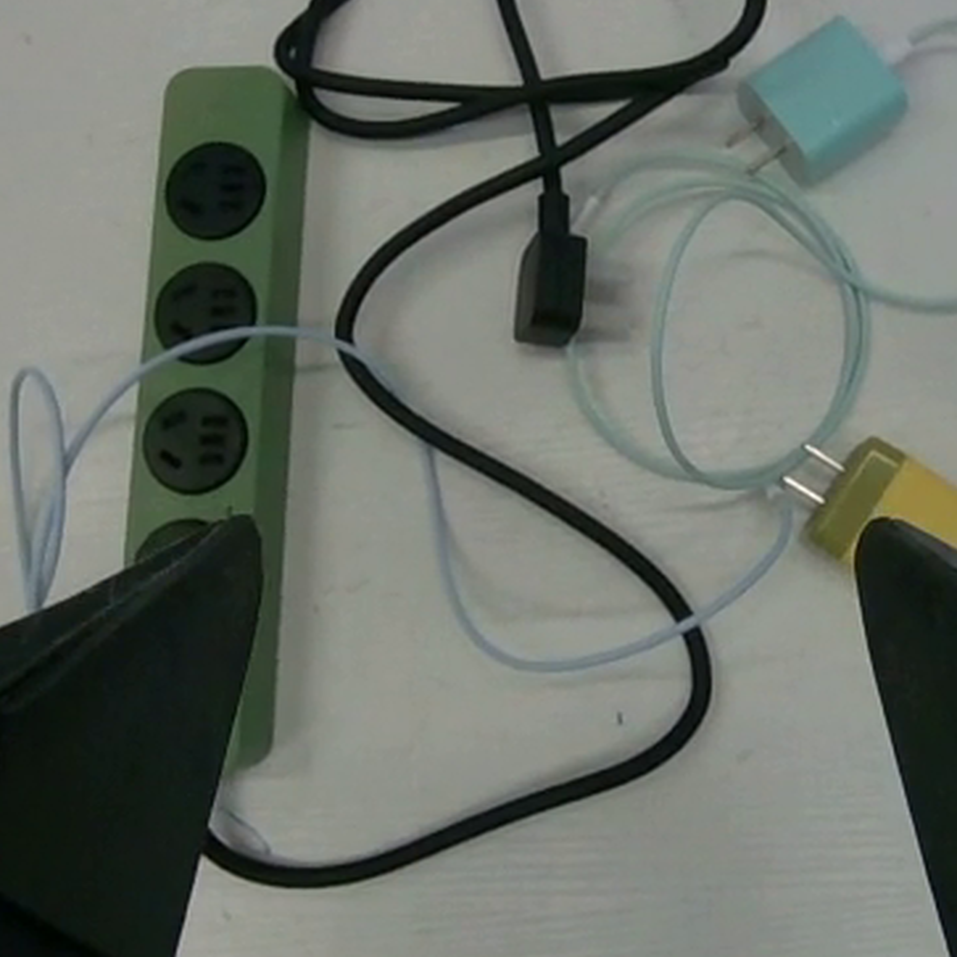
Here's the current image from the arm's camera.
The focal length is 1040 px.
The arm's lateral step to align the jaws with the plug located at (823,101) is 8.9cm right.
By my estimate, the plug located at (823,101) is 35.3cm from the camera.
